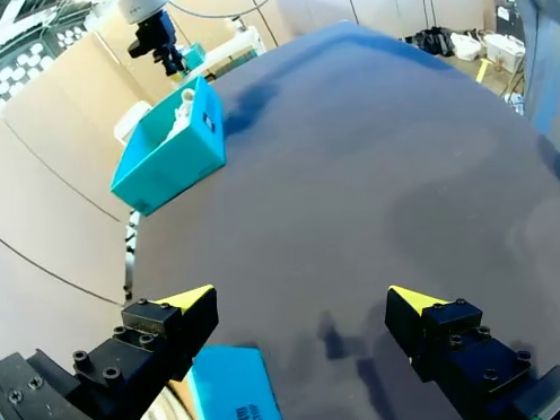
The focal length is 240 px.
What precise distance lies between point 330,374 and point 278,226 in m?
0.245

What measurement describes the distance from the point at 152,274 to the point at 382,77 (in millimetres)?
729

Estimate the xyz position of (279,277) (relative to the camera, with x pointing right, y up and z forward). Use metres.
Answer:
(-0.002, -0.101, 0.350)

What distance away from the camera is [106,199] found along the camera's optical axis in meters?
1.849

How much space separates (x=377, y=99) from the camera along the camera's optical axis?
17.89 inches

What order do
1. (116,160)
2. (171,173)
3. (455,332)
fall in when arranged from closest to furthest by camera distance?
(455,332) < (171,173) < (116,160)

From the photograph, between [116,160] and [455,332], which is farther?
[116,160]

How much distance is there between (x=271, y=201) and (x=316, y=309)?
21.0 centimetres

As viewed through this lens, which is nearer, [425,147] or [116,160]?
[425,147]

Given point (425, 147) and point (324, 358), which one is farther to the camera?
point (425, 147)

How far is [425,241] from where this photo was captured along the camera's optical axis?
278 millimetres

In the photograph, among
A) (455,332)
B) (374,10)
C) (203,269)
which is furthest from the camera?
(374,10)

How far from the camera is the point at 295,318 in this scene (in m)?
0.307

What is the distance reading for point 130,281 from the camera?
169.6cm

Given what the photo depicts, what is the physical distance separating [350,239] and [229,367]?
0.777ft

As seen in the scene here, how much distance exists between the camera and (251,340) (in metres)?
0.317

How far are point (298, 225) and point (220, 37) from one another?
2.384 m

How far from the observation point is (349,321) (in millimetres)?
274

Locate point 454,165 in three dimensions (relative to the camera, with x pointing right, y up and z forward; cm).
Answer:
(27.9, 7.0, 30.5)

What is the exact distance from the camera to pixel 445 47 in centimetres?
146.1

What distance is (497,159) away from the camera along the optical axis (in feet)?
0.879

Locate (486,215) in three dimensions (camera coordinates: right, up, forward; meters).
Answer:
(0.291, -0.011, 0.246)

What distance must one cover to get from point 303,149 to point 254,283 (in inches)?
10.78
